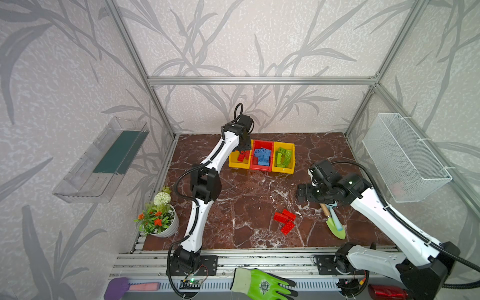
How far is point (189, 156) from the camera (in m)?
1.119
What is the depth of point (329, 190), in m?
0.537
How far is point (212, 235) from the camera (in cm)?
82.9
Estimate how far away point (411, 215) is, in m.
0.785
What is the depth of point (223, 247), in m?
0.799
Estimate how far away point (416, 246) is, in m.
0.399
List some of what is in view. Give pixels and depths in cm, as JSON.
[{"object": "green lego near blue pile", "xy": [288, 155], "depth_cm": 109.0}, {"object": "green lego long diagonal", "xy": [279, 158], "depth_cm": 104.8}, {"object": "green work glove", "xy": [255, 283], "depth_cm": 70.2}, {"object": "white wire mesh basket", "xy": [408, 169], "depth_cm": 65.0}]
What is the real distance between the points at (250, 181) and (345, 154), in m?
0.617
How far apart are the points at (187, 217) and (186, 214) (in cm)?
2.0
